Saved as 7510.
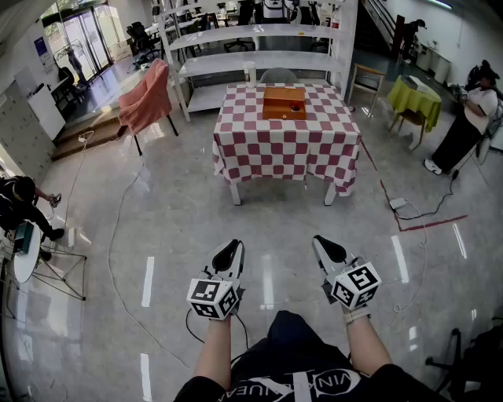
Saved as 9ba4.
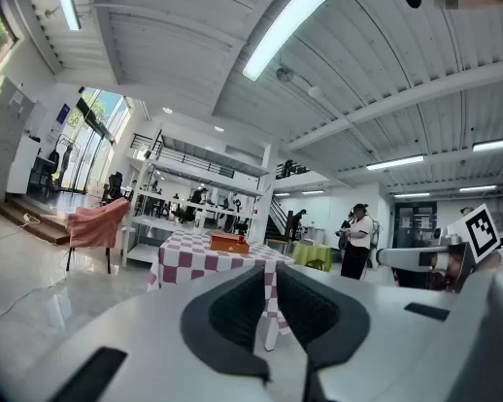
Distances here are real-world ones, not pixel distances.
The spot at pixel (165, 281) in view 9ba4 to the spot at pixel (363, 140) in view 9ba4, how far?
11.5 feet

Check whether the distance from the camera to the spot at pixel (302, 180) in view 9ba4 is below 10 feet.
nope

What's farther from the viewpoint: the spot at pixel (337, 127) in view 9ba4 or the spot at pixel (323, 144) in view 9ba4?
the spot at pixel (323, 144) in view 9ba4

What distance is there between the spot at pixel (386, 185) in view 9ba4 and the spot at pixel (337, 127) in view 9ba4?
12.6 feet

